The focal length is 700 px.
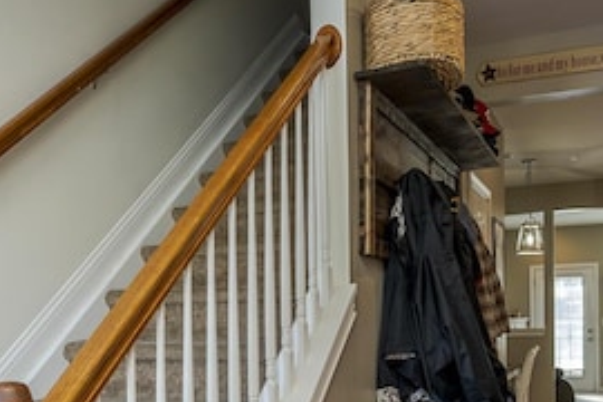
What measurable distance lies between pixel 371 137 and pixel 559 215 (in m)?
9.09

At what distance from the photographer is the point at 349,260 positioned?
2.15 meters

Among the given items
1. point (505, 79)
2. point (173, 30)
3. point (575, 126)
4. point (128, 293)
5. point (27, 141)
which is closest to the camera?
point (128, 293)

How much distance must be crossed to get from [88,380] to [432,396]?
1.42m

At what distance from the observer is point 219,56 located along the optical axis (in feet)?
11.1

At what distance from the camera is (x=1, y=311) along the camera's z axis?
2160 millimetres

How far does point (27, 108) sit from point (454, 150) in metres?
1.86

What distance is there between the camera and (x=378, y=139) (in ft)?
7.72

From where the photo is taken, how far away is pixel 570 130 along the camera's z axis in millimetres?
5961

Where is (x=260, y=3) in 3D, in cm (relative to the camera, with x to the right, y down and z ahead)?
(-21, -102, 383)

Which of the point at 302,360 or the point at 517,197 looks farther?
the point at 517,197

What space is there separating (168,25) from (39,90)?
32.1 inches

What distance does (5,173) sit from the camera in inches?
87.4

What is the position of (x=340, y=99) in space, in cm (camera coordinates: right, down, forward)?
(12, -30, 221)

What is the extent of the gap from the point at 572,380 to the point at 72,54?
10258mm

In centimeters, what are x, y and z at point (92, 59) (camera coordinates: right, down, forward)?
(-73, -48, 255)

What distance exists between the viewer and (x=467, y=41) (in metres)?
3.85

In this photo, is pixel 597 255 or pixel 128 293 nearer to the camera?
pixel 128 293

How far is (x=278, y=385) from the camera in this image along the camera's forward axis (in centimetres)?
174

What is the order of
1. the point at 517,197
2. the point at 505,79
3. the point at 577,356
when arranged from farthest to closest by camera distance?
1. the point at 577,356
2. the point at 517,197
3. the point at 505,79

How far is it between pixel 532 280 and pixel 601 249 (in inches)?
46.8

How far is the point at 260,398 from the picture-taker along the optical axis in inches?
66.8

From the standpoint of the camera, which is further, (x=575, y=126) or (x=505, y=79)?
(x=575, y=126)
